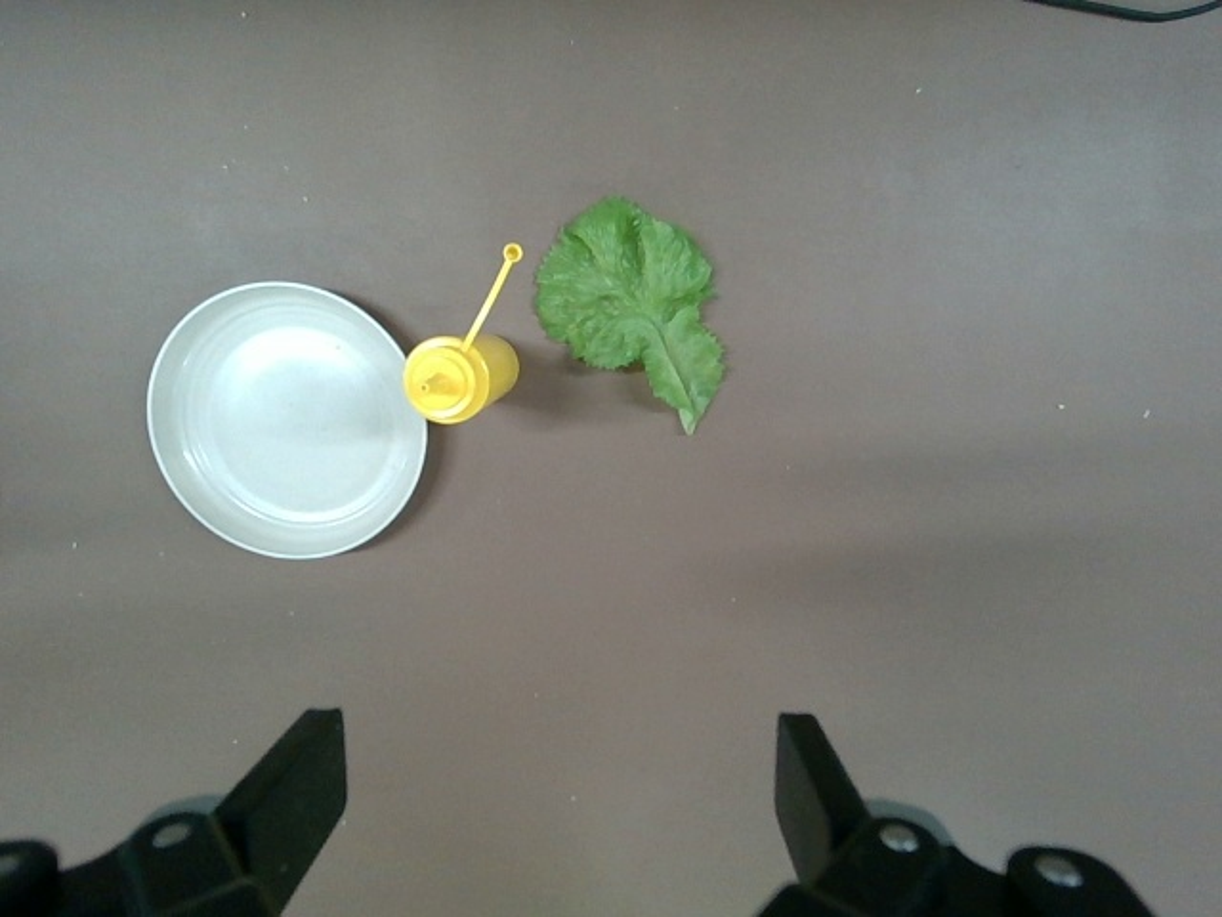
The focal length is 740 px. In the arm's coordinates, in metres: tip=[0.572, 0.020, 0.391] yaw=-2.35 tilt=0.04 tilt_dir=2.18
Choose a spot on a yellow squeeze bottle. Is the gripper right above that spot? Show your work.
Yellow squeeze bottle: at (455, 377)
Going straight down, the gripper lands at: (599, 459)
Error right in the picture ≈ -0.072 m
Error up in the picture ≈ 0.069 m
Picture right, in the arm's axes = (cos(yaw), sin(yaw)) = (cos(-2.35), sin(-2.35)) = (-0.703, -0.711)
Picture up, in the arm's axes = (-sin(yaw), cos(yaw)) = (0.711, -0.703)
Move = error right · picture right + error up · picture up = -0.072 · (-0.703, -0.711) + 0.069 · (0.711, -0.703) = (0.100, 0.003) m
New position = tip + move = (0.572, 0.020) + (0.100, 0.003) = (0.672, 0.023) m
Length of the move = √(0.100² + 0.003²) = 0.100 m
Lined up (within 0.02 m)? 0.100 ≥ 0.02, so no
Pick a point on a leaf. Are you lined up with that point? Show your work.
Leaf: at (625, 277)
Going straight down, the gripper lands at: (599, 459)
Error right in the picture ≈ 0.021 m
Error up in the picture ≈ 0.131 m
Picture right, in the arm's axes = (cos(yaw), sin(yaw)) = (cos(-2.35), sin(-2.35)) = (-0.703, -0.711)
Picture up, in the arm's axes = (-sin(yaw), cos(yaw)) = (0.711, -0.703)
Move = error right · picture right + error up · picture up = 0.021 · (-0.703, -0.711) + 0.131 · (0.711, -0.703) = (0.078, -0.107) m
New position = tip + move = (0.572, 0.020) + (0.078, -0.107) = (0.650, -0.087) m
Length of the move = √(0.078² + (-0.107)²) = 0.132 m
Lined up (within 0.02 m)? 0.132 ≥ 0.02, so no
